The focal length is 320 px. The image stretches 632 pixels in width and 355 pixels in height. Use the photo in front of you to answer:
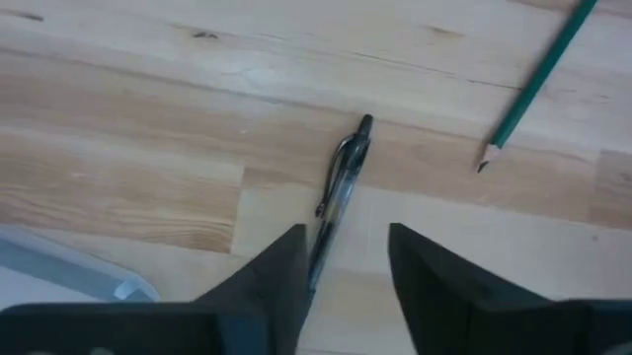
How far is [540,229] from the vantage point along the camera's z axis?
176 millimetres

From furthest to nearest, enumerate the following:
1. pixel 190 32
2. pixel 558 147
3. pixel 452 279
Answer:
1. pixel 558 147
2. pixel 190 32
3. pixel 452 279

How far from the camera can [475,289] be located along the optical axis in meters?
0.062

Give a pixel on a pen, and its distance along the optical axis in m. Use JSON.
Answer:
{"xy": [340, 182], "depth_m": 0.162}

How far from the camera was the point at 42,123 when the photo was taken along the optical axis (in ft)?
0.484

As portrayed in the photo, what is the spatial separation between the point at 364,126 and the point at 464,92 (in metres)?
0.058

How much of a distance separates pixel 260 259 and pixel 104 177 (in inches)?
4.59

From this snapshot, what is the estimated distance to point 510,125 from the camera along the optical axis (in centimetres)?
16.9

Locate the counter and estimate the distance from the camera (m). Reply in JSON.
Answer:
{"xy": [148, 148], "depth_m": 0.153}

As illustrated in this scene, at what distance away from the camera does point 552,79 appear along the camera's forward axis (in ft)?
0.570

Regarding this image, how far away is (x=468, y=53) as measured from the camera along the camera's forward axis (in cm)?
16.8

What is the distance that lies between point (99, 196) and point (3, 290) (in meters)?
0.061

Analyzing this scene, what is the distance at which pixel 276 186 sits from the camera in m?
0.160

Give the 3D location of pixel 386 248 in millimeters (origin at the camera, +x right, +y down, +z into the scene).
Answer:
(37, 37, 167)

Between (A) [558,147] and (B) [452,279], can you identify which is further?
(A) [558,147]

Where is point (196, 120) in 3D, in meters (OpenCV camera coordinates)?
(-0.058, -0.028, 0.154)

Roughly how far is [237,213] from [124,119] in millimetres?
69

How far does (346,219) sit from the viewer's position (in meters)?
0.164

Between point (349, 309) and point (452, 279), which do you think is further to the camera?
point (349, 309)
